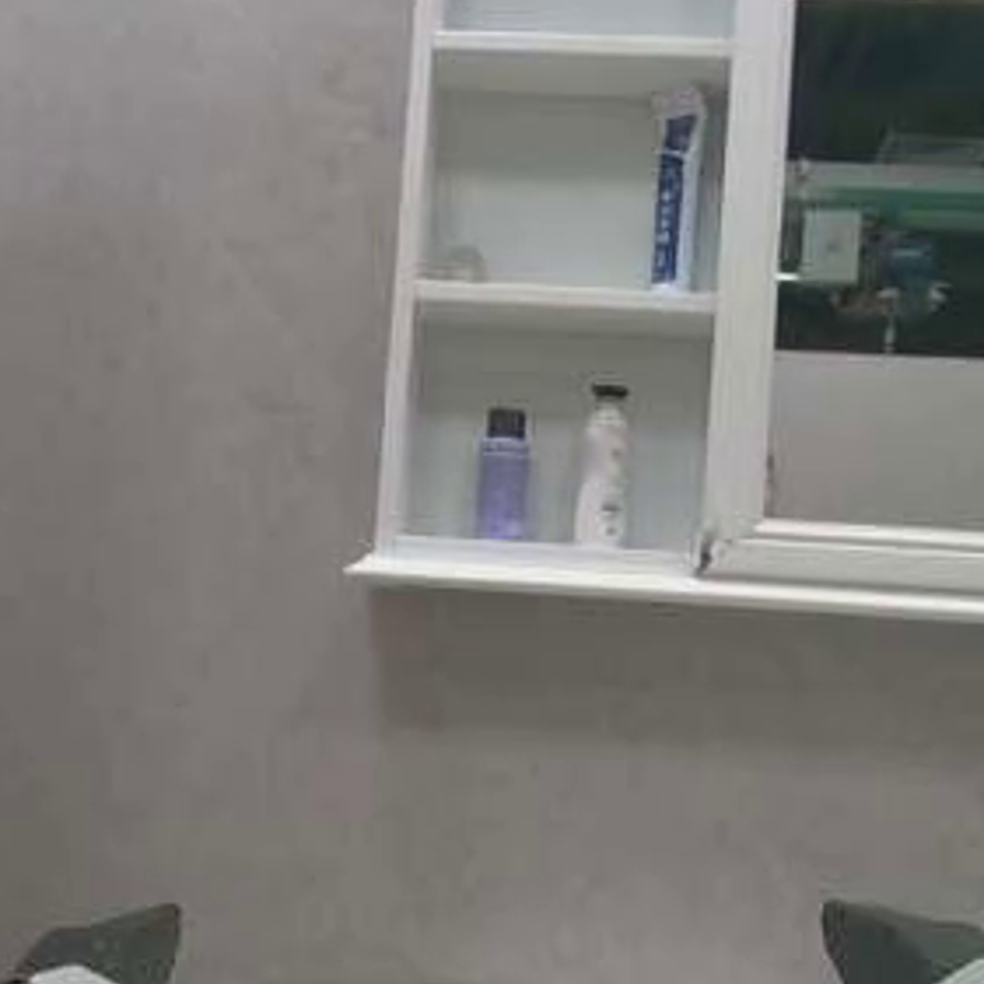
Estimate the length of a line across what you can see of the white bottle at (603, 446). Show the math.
Physical size ≈ 14.1 cm
Edge pixels: (599, 543), (606, 382)
Size in pixels = √((606 − 599)² + (543 − 382)²) = 161 px
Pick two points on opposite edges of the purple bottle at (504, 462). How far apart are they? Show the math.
Physical size ≈ 11.4 cm
Edge pixels: (504, 407), (504, 537)
Size in pixels = 537 − 407 = 130 px
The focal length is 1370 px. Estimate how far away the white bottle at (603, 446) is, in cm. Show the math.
Depth = focal length × physical size / size in pixels = 1370 × 14.1 / 161 = 120.0 cm
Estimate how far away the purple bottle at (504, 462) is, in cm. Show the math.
Depth = focal length × physical size / size in pixels = 1370 × 11.4 / 130 = 120.1 cm
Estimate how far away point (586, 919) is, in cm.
123.8
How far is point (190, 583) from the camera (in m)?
1.293
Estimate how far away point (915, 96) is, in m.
1.137
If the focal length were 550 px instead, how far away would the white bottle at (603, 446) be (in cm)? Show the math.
Depth = focal length × physical size / size in pixels = 550 × 14.1 / 161 = 48.2 cm
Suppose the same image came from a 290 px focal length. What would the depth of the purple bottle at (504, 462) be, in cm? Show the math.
Depth = focal length × physical size / size in pixels = 290 × 11.4 / 130 = 25.4 cm
